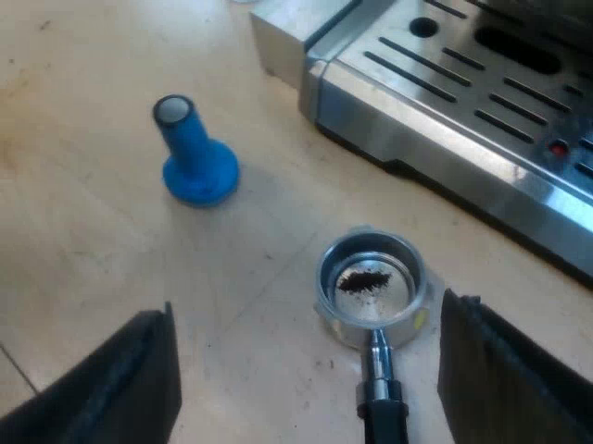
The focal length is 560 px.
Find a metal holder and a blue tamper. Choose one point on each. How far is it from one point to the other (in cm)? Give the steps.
Metal holder: at (372, 287), depth ≈ 31.4 cm
Blue tamper: at (193, 155), depth ≈ 34.2 cm
Gap across the image ≈ 13.0 cm
Depth gap = 34.2 − 31.4 = 2.8 cm
Total distance = √(gap across the image² + depth gap²) = √(13.0² + 2.8²) = 13.3 cm
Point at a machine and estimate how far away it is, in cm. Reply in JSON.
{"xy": [287, 32], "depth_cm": 37.7}
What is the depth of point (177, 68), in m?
0.444
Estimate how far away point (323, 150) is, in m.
0.390
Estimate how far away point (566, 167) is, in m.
0.299
